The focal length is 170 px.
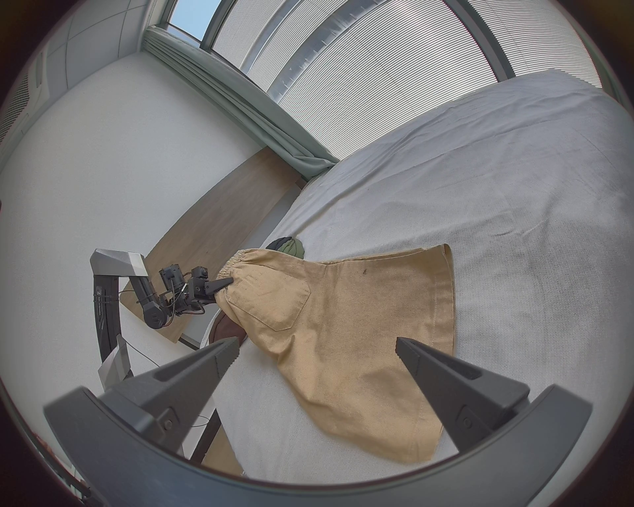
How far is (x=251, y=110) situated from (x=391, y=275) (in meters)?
1.445

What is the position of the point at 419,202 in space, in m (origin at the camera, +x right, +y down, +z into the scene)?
(0.203, -0.102, 0.298)

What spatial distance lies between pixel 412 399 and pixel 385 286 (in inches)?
5.69

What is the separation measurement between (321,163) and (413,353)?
4.353 feet

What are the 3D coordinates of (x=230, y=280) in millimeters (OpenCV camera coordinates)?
(-179, 54, 335)

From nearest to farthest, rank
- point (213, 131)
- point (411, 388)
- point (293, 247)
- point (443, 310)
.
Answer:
point (411, 388)
point (443, 310)
point (293, 247)
point (213, 131)

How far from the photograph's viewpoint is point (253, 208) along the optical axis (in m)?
1.104

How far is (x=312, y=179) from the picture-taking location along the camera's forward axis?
130.5cm

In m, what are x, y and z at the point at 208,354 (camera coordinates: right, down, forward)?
(-0.050, 0.047, 0.064)

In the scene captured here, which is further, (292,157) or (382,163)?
(292,157)

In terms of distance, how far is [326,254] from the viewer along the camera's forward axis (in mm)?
429

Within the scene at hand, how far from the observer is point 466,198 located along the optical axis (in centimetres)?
21.7

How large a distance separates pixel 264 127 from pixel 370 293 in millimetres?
1377

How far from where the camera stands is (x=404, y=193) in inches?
13.89

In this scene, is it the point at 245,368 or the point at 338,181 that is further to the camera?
the point at 338,181

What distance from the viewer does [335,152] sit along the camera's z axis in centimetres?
119.4

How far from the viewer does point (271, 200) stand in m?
1.200

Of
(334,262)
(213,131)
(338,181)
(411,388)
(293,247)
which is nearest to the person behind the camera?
(411,388)

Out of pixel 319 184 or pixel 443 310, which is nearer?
pixel 443 310

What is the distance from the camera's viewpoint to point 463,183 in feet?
0.780

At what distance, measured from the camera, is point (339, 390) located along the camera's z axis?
0.552 feet

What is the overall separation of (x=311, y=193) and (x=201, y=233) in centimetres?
70.1

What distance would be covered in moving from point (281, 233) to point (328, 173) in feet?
1.963
